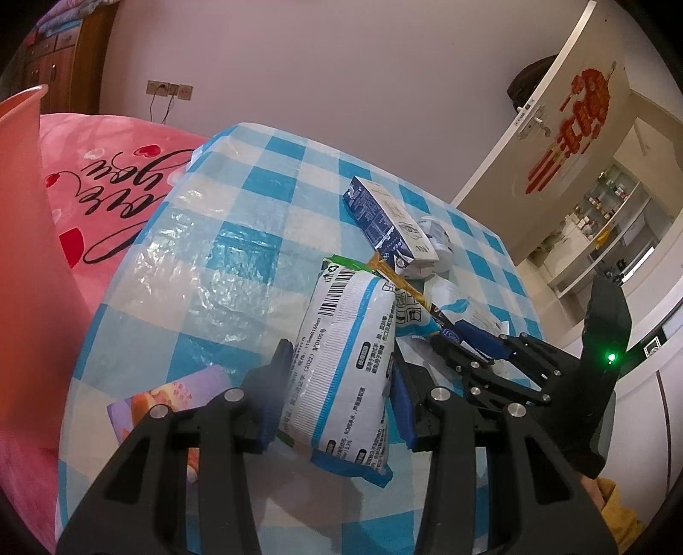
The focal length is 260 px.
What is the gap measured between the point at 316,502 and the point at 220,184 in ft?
0.938

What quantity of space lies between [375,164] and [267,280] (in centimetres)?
137.0

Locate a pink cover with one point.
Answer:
(119, 179)

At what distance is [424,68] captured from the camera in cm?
92.6

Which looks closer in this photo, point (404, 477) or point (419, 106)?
point (404, 477)

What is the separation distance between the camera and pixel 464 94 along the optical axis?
0.998 m

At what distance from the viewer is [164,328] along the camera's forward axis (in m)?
0.139

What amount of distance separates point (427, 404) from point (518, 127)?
120.3 centimetres

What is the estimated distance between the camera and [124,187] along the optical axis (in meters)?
0.303

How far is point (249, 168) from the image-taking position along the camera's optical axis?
27.9 cm

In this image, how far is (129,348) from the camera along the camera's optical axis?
0.120 m

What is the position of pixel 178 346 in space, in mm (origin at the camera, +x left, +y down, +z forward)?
(99, 42, 138)

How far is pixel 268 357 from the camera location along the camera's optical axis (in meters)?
0.162

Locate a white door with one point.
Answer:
(555, 127)

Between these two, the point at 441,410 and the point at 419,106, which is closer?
the point at 441,410

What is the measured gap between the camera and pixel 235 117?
3.812 feet

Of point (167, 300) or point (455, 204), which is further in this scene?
point (455, 204)

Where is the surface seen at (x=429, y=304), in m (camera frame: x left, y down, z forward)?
(-0.081, 0.022, 0.222)

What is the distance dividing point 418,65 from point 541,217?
118.1cm
